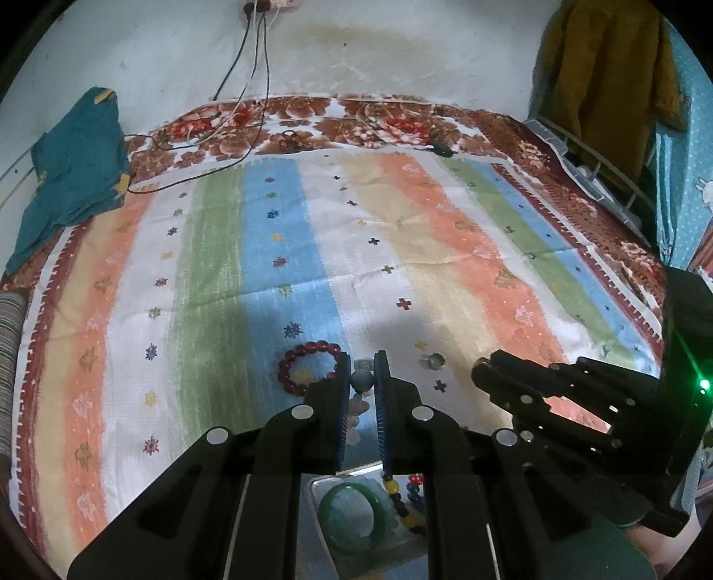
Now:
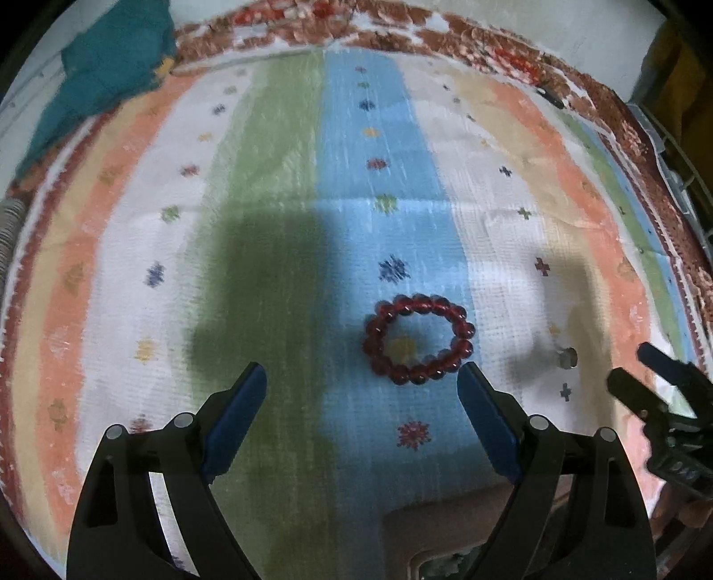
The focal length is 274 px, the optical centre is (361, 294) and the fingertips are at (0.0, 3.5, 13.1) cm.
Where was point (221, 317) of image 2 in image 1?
[195, 373]
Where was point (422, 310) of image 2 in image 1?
[311, 351]
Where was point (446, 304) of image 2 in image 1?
[326, 344]
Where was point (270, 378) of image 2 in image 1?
[227, 404]
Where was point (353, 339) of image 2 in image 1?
[272, 375]
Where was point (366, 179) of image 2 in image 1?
[272, 275]
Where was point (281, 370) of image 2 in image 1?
[233, 398]
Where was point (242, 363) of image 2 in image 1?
[210, 398]
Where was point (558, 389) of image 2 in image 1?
[432, 385]
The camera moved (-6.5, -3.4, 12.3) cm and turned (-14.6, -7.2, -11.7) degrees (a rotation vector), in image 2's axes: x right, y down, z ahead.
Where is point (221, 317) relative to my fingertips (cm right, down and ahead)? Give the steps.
Match in image 1: (195, 373)
Lens distortion: too large to triangulate
Estimated depth ≈ 17.0 cm
Right of the camera ≈ -9.6 cm
Down from the camera ≈ 1.6 cm
From the fingertips = (right, down, depth) - fingertips = (-9.6, 1.6, 17.0) - (0.0, 3.5, 13.1) = (-9.6, -1.9, 3.9) cm
If I closed now, would that point be between the fingertips? no
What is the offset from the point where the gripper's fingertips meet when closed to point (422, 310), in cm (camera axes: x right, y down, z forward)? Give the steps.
Match in image 1: (311, 351)
Lens distortion: small
Corrected for the turn = (311, 351) rotated by (14.6, 7.2, 11.7) degrees = (343, 273)
Shift in x = 343 - 422 = -79 px
Pixels from centre = 343 - 361 = -18 px
Depth = (focal length · move right - pixels from centre · move ahead) / shift = (274 · (-6.5) - (-18) · 12.3) / (-79) = (-1781 - (-221.4)) / (-79) = -1559.6 / (-79) = 19.7 cm
Right of the camera = (x - centre x) · depth / focal length = (422 - 361) · 19.7 / 274 = 4.4 cm
Down from the camera = (y - centre y) · depth / focal length = (310 - 294) · 19.7 / 274 = 1.2 cm
From the fingertips = (right, down, depth) - fingertips = (4.4, 1.2, 19.7) - (0.0, 3.5, 13.1) = (4.4, -2.3, 6.6) cm
If I closed now, would that point be between the fingertips? no
